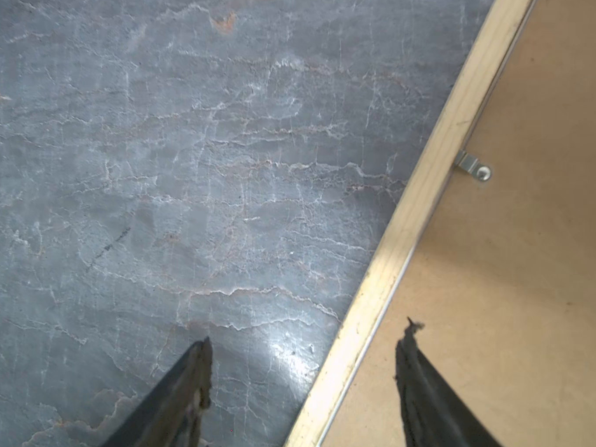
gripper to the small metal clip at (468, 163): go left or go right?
Right, judging by the image.
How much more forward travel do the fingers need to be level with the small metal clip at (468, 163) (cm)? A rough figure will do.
The small metal clip at (468, 163): 8 cm.
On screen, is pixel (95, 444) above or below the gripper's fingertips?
Pixel (95, 444) appears below the gripper's fingertips in the picture.
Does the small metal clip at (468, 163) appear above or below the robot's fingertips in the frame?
The small metal clip at (468, 163) appears above the robot's fingertips in the frame.
